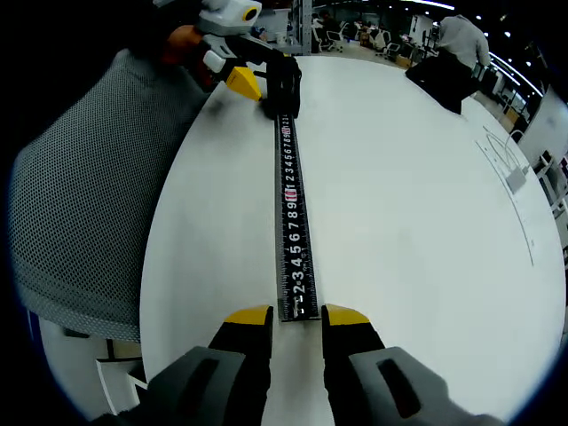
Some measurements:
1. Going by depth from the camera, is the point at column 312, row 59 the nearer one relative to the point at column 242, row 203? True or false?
False.
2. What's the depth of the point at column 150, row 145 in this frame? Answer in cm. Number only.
19.6
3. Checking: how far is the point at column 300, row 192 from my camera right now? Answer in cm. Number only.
16.4
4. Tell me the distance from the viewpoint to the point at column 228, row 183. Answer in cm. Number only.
18.6
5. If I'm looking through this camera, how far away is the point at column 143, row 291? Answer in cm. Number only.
13.2
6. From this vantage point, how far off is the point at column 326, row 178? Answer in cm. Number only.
18.4
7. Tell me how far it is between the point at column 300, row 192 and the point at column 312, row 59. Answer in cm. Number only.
51.6
